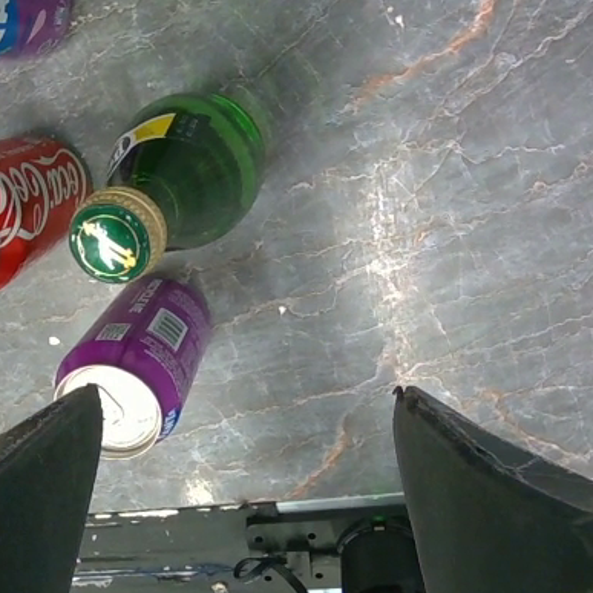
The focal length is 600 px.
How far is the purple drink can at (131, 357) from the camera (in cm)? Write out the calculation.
True span ≈ 6.1 cm
Opposite edges: (93, 324), (184, 402)
Span in pixels = √((184 − 93)² + (402 − 324)²) = 120 px
Distance = focal length × true span / span in pixels = 600 × 6.1 / 120 = 30.5 cm
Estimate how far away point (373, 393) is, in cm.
39.9
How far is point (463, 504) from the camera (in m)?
0.101
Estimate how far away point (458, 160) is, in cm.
33.1
